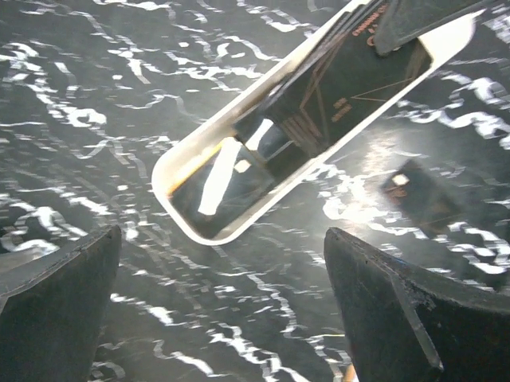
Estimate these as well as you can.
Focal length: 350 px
Query: What length does the dark card at pixel [416, 194] have?
Result: 3.2 inches
Query: Grasp planning: width of the dark card at pixel [416, 194]?
Result: 2.0 inches
Query: The dark card at pixel [416, 194] — depth?
Result: 15.3 inches
